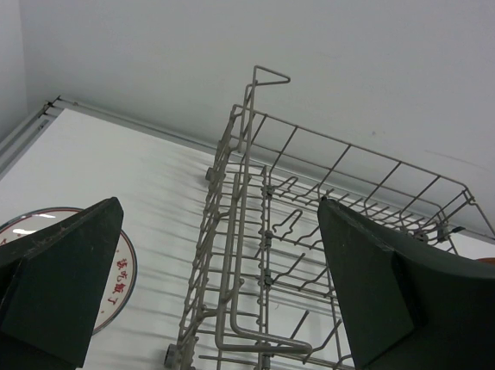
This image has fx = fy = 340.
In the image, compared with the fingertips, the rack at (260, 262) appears lower.
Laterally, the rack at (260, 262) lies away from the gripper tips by 51 millimeters right.
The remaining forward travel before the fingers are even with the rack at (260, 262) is 151 millimeters.
